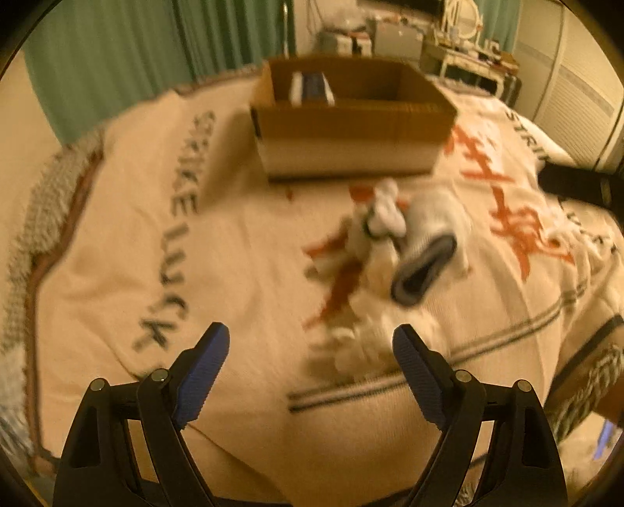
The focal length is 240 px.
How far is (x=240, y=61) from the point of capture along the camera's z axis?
1.456 meters

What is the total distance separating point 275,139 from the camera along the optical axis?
8.39 inches

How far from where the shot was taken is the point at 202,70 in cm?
140.6

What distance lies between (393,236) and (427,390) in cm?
13.6

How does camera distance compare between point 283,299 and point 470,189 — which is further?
point 470,189

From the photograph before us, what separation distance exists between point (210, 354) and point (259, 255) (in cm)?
16.0

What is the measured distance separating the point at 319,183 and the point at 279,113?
0.330ft

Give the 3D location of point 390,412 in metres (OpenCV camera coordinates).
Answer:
(0.062, 0.116, 0.153)

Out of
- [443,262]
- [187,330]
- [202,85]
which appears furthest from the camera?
[202,85]

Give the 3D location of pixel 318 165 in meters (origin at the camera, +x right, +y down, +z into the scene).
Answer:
(0.009, -0.105, 0.246)

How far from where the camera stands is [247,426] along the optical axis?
14.9 centimetres

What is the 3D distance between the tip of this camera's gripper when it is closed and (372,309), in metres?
0.057

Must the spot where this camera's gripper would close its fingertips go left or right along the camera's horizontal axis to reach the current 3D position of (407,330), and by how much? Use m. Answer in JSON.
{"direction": "right", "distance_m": 0.045}

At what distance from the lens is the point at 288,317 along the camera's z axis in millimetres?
210

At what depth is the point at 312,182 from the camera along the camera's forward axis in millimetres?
269

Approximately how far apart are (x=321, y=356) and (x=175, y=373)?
0.135m

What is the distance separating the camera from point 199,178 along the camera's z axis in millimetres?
297

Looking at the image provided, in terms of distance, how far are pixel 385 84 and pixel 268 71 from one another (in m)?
0.189

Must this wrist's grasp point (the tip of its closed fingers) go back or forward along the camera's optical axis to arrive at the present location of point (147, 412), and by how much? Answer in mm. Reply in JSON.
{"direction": "back", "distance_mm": 80}

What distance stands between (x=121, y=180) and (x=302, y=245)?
281 millimetres

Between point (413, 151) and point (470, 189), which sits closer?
point (413, 151)

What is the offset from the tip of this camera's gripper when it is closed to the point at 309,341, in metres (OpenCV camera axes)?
(0.000, 0.032, 0.065)

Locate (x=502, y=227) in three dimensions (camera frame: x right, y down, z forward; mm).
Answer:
(257, -47, 243)

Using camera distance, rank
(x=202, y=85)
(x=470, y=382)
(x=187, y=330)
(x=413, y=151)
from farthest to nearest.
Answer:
(x=202, y=85) > (x=413, y=151) > (x=187, y=330) > (x=470, y=382)

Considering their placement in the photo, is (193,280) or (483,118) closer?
(193,280)

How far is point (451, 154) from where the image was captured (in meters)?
0.307

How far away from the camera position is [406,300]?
0.516 ft
